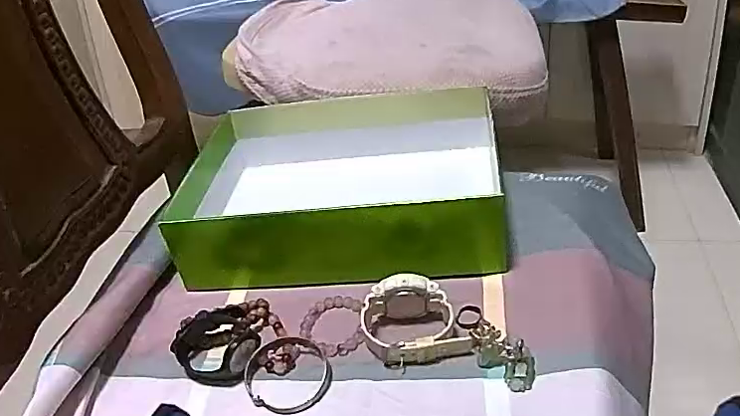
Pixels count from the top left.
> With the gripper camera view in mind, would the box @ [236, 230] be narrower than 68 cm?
yes
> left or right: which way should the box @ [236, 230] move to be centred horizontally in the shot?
right
